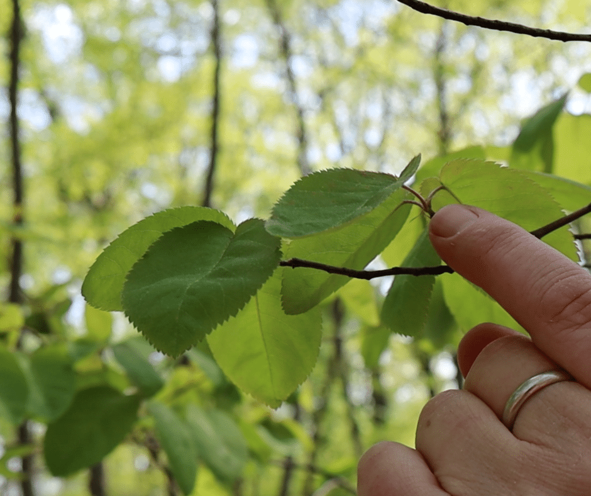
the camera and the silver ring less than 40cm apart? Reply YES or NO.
YES
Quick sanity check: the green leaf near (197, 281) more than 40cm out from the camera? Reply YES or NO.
NO
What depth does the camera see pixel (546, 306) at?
19.0cm
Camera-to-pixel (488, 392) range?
19.9cm
